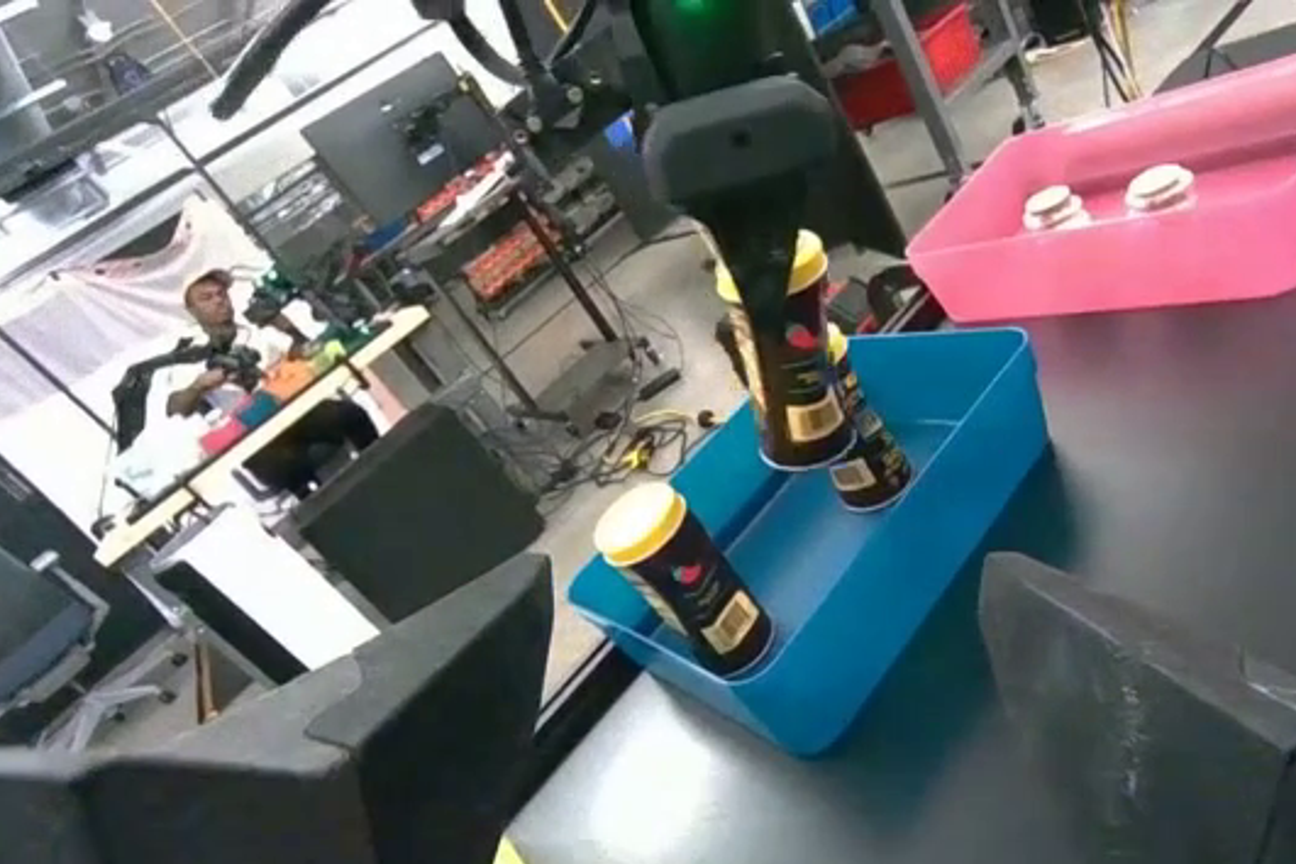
Compared with the blue bin at pixel (850, 572), is the pink bin at pixel (1267, 130) closer to the camera or farther from it? farther
With the lid at pixel (638, 523) as the fixed target, is the pink bin at pixel (1267, 130) moved down or up in the image? down
Which horizontal direction does the pink bin at pixel (1267, 130) take toward the blue bin at pixel (850, 572) in this image, right or left? left
For a robot that picked up the lid at pixel (638, 523), which way would it carry it to reach the pink bin at pixel (1267, 130), left or right in the frame? right
